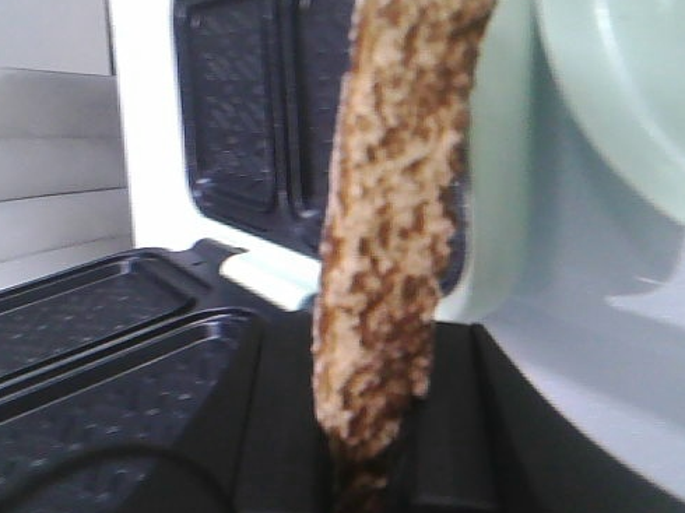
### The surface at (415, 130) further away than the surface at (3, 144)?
No.

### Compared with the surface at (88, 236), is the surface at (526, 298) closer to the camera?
Yes.

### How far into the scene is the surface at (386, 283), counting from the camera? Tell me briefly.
8.2 cm from the camera.

